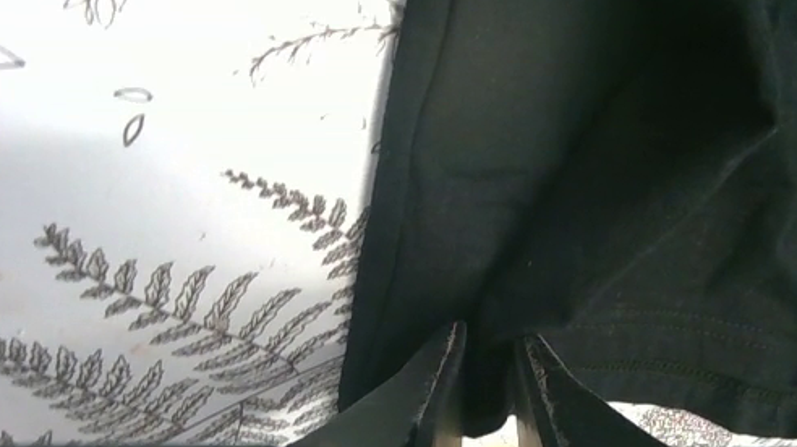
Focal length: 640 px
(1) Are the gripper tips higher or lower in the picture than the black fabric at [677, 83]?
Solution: The gripper tips are lower in the picture.
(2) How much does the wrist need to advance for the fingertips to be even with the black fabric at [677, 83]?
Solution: The forward offset of the black fabric at [677, 83] from the gripper's fingertips along the gripper's pointing direction is 1.3 in.
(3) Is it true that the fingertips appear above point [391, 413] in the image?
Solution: Yes.
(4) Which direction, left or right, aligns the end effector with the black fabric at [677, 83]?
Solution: To grasp the black fabric at [677, 83], the jaws have to slide right.
